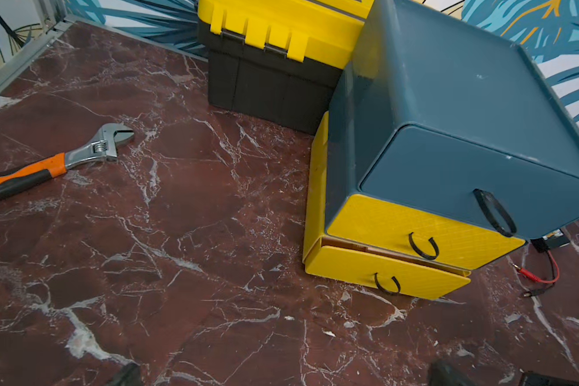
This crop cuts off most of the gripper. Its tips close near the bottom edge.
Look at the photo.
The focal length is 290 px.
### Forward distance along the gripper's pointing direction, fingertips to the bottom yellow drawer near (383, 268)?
8.1 inches forward.

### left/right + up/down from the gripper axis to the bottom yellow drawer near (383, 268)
Move the gripper 4.4 inches to the right and 4.7 inches down.

